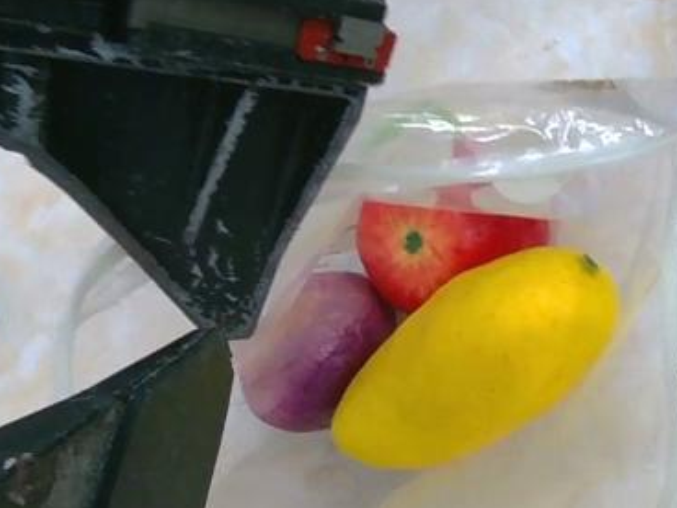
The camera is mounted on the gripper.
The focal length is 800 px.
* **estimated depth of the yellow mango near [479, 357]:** 24.7cm
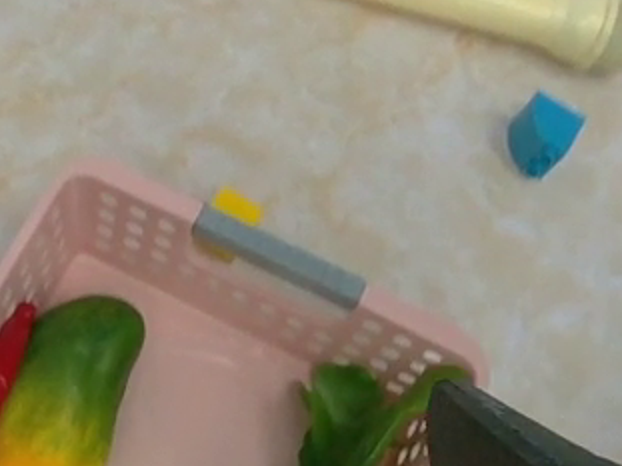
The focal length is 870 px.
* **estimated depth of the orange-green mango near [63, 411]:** 36.1cm
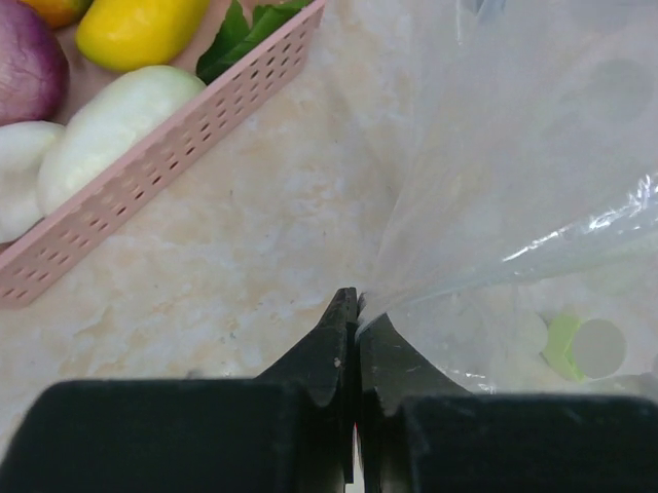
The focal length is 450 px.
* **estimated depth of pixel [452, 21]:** 38.4cm
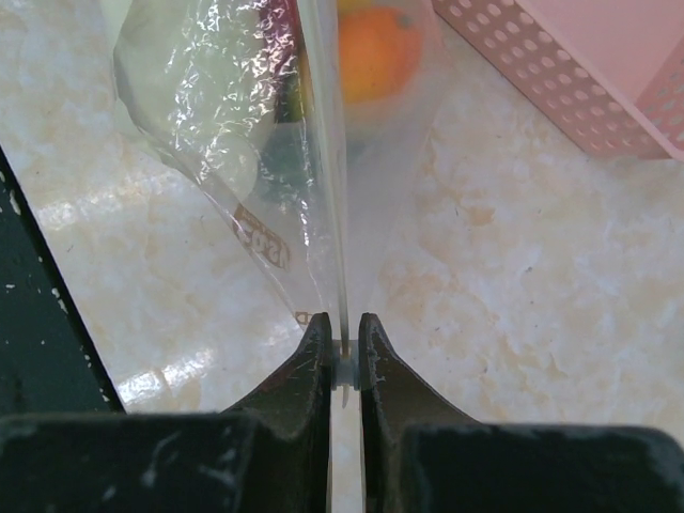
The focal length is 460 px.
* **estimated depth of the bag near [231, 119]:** 14.5cm
